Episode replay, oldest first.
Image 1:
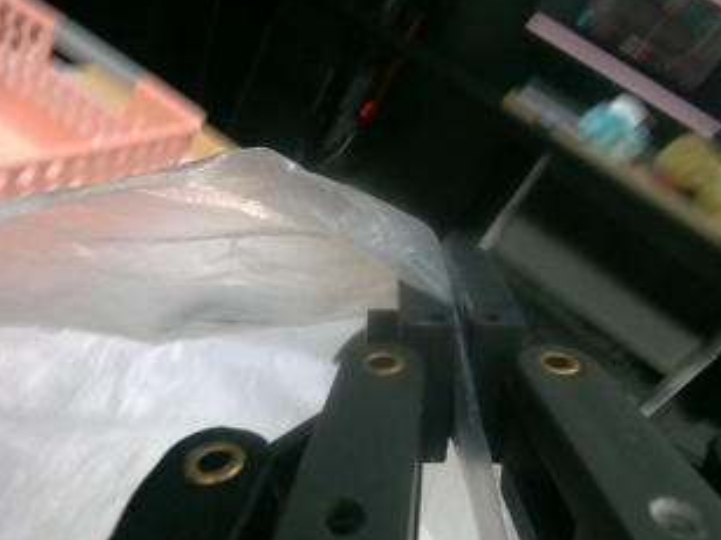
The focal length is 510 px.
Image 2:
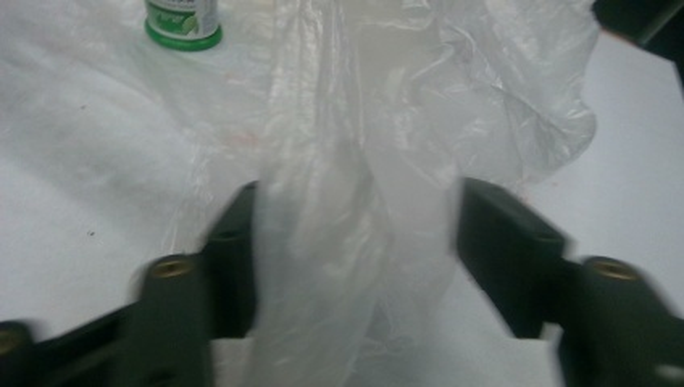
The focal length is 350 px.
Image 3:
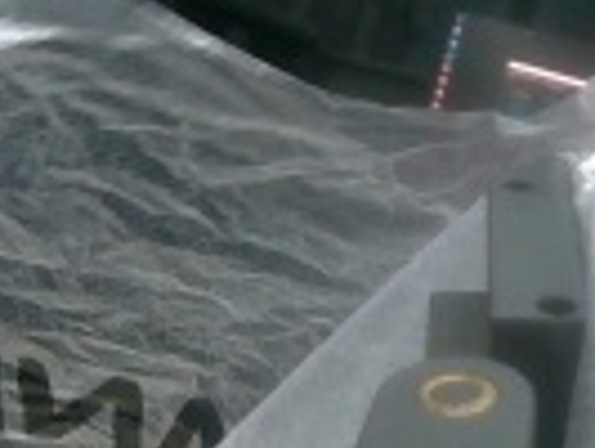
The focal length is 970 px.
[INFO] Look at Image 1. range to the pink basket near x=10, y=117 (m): 0.42
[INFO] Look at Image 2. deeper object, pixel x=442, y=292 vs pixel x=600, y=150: pixel x=600, y=150
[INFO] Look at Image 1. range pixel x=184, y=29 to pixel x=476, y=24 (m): 1.00
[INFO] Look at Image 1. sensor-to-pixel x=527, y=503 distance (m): 0.07
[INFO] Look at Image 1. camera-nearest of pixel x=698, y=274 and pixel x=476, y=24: pixel x=698, y=274
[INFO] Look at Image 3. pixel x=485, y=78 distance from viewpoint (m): 1.68
